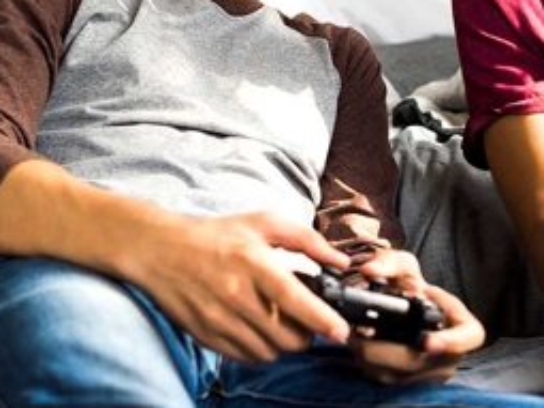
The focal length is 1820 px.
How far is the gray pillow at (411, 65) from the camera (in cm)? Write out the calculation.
Opposite edges: (383, 70), (457, 55)
Actual span ~ 10.0 cm
Span in pixels = sqrt((457 - 383)**2 + (70 - 55)**2) = 76 px
Distance = focal length * actual span / span in pixels = 1820 * 10.0 / 76 = 239.5 cm
